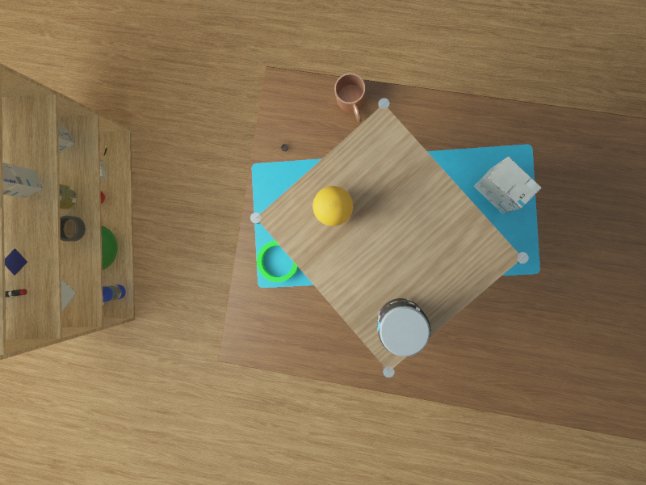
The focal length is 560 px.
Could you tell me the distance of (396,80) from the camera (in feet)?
7.336

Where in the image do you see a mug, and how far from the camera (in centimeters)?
(350, 93), 133.7 centimeters

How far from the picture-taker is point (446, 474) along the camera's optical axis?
220.0 centimetres

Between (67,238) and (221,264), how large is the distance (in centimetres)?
58.2

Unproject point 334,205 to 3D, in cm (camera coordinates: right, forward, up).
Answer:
(1.7, 81.2, 5.3)

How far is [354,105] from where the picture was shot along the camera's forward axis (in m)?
1.268

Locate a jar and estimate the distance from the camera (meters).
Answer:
(403, 327), 0.747 meters

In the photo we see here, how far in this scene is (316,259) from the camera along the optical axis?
0.869 metres

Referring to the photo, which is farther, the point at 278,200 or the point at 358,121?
the point at 358,121

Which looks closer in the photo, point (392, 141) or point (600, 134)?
point (392, 141)

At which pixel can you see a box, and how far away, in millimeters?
[507,186], 1136 millimeters

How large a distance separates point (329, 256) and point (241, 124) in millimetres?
1547

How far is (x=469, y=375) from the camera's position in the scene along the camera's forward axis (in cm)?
130.8

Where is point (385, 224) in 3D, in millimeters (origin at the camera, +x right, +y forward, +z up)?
(96, 860, 28)

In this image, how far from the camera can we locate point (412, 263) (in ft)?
2.807

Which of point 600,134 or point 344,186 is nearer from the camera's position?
point 344,186

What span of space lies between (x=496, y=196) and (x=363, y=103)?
374 millimetres

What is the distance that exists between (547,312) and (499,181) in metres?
0.361

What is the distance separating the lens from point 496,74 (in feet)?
7.222

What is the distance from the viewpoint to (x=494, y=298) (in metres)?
1.305
